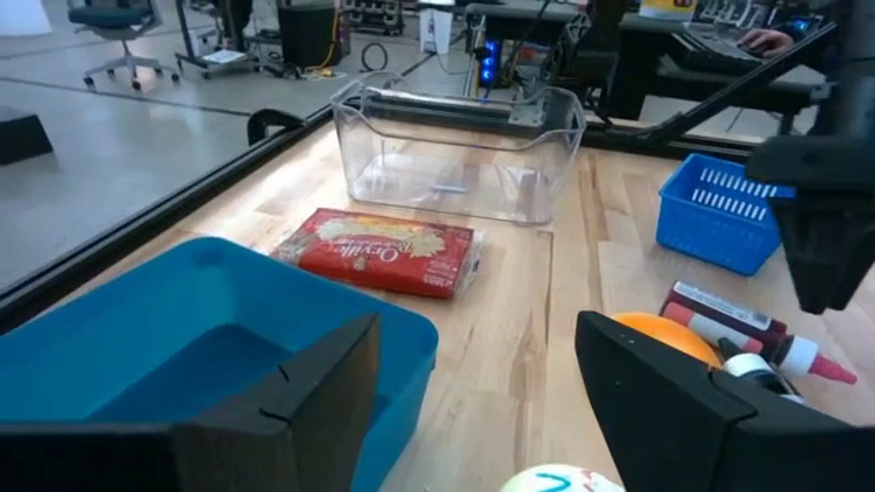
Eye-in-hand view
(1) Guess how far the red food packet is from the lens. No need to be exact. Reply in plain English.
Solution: 14 in or so.
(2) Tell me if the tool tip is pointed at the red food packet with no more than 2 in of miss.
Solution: Nope.
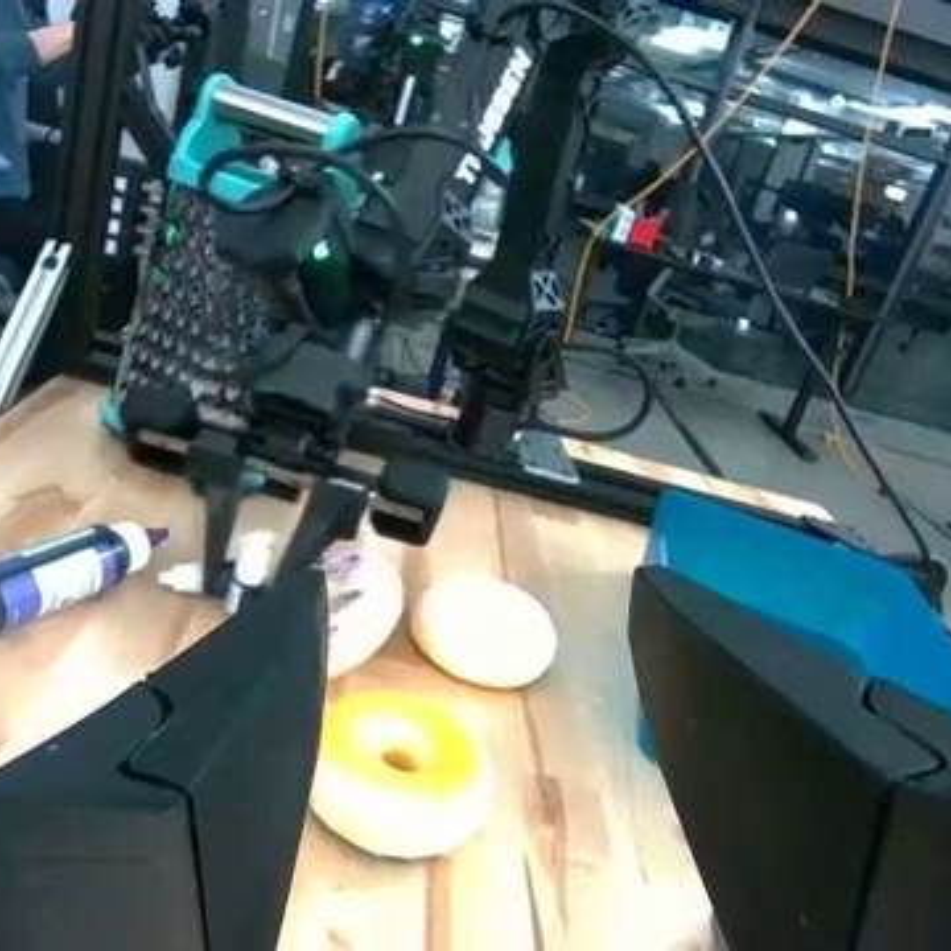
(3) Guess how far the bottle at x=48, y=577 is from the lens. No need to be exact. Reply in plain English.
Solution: 16 in or so.
